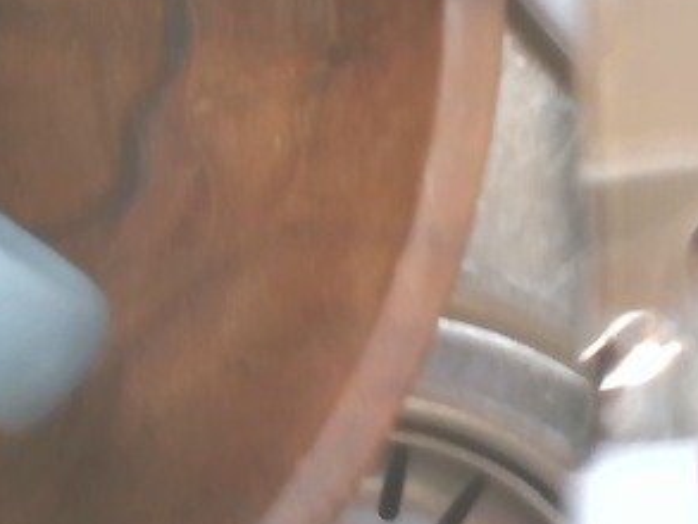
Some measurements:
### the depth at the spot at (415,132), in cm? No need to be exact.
14 centimeters

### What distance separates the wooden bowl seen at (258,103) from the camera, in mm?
177 millimeters

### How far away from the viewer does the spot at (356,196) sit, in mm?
158 millimeters

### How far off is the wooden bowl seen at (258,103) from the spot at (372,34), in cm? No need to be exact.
2 centimeters

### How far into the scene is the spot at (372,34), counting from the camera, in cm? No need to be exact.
16 centimeters

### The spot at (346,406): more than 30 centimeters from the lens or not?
no

